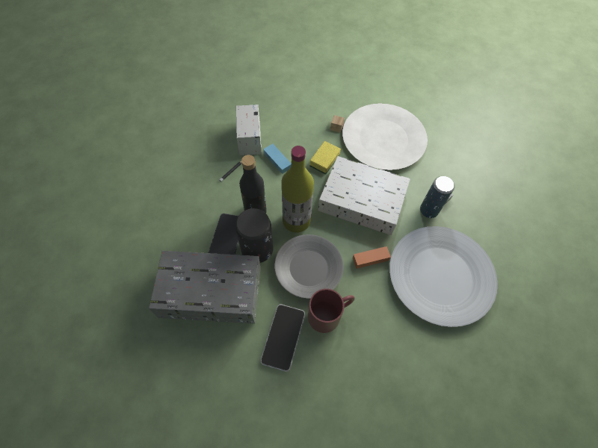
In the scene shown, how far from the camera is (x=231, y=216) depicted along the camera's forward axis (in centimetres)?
113.4

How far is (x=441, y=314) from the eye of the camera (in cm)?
101.3

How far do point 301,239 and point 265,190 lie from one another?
0.633 feet

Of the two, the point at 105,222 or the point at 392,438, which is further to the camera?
the point at 105,222

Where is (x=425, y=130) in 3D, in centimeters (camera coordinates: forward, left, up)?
(130.0, -39.3, 29.1)

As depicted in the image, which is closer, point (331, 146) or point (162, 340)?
point (162, 340)

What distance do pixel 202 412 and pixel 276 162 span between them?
67.4cm

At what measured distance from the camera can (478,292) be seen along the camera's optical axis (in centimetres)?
104.4

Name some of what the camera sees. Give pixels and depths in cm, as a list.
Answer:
- bottle [297,193]: 95.5 cm
- plate [385,137]: 127.9 cm
- box [206,287]: 96.5 cm
- can [436,196]: 105.8 cm

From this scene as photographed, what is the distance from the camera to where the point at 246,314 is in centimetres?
94.0

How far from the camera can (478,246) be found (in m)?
1.093

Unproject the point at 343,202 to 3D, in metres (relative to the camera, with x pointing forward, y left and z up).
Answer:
(1.100, -0.117, 0.056)

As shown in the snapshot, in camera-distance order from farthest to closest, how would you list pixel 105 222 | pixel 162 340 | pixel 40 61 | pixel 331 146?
pixel 40 61
pixel 331 146
pixel 105 222
pixel 162 340

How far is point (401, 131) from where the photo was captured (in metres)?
1.291

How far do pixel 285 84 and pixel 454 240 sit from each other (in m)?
0.733

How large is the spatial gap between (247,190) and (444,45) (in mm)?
970

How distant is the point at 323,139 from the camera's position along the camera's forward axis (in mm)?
1276

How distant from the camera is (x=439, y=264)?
1083mm
